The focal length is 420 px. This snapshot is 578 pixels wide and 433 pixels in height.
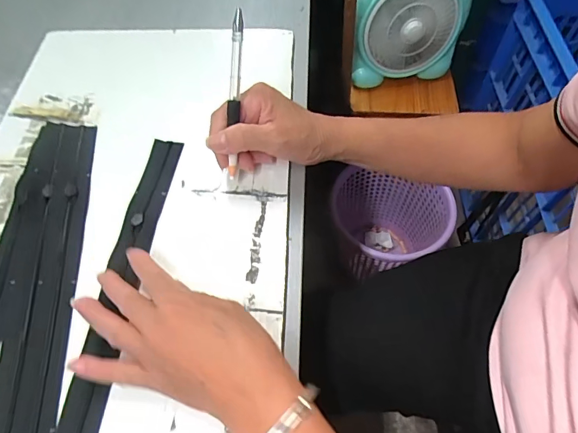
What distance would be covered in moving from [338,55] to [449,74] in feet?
1.24

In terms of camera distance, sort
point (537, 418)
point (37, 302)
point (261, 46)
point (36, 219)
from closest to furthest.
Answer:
point (537, 418) < point (37, 302) < point (36, 219) < point (261, 46)

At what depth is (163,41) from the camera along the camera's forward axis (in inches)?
20.81

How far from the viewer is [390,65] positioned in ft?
2.85

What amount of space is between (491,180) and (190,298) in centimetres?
32.3

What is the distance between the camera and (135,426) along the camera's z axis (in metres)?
0.30

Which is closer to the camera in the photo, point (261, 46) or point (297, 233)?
point (297, 233)

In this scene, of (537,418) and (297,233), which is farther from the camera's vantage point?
(297,233)

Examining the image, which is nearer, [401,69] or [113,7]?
[401,69]

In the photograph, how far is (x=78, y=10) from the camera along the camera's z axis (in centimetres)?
106.4

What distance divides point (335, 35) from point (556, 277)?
949 millimetres

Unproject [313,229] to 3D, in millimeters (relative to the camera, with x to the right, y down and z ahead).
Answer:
(79, 42, 1351)

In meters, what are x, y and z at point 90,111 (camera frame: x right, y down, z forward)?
(-0.217, -0.115, 0.453)

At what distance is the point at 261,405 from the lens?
24.7 cm

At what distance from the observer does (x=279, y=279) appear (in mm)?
349

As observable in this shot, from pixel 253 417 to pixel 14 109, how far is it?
423 millimetres

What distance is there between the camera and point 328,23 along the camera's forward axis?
1.04m

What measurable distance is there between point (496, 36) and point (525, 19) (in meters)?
0.21

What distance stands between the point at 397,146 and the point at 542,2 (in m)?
0.67

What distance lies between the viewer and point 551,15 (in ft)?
2.77

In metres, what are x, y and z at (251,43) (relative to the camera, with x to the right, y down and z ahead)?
(-0.049, -0.221, 0.529)

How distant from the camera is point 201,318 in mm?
272

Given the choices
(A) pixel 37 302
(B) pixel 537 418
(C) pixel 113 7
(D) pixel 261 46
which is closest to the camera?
(B) pixel 537 418
